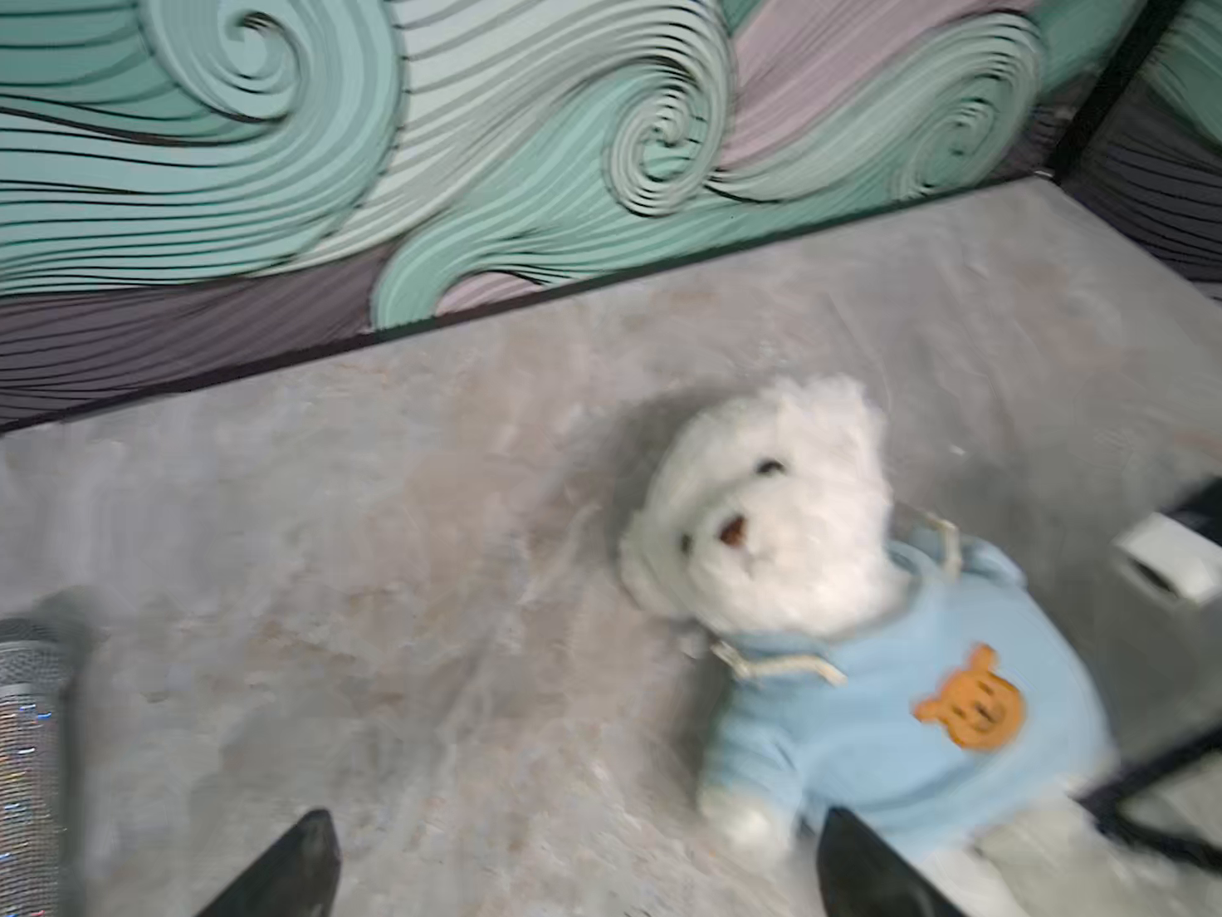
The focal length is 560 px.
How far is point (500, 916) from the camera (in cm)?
26.9
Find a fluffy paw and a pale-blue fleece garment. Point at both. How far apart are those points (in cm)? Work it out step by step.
Fluffy paw: at (752, 825), depth ≈ 25.1 cm
Pale-blue fleece garment: at (818, 745), depth ≈ 25.2 cm
Difference in the image plane ≈ 4.5 cm
Depth difference = 25.2 − 25.1 = 0.1 cm
Total distance = √(difference in the image plane² + depth difference²) = √(4.5² + 0.1²) = 4.5 cm
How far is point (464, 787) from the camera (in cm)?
29.8
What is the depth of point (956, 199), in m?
0.583
